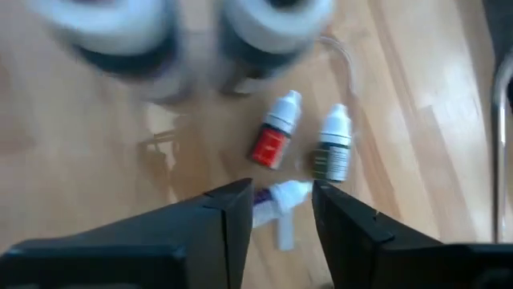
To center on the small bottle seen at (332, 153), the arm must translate right.
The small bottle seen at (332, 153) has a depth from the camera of 16.3 centimeters.
